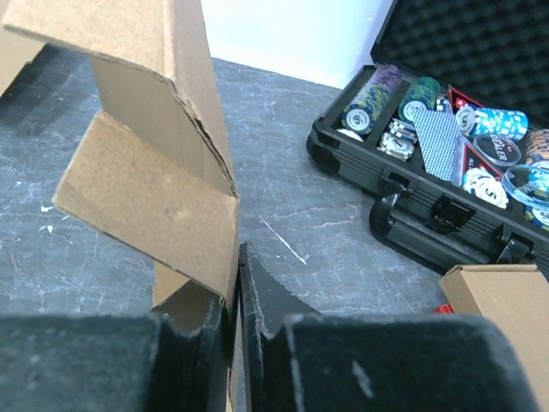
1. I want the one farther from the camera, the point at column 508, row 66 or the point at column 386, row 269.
The point at column 508, row 66.
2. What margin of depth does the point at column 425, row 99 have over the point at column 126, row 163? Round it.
38 cm.
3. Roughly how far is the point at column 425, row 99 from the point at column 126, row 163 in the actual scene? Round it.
45 cm.
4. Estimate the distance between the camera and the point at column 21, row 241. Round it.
31 cm.
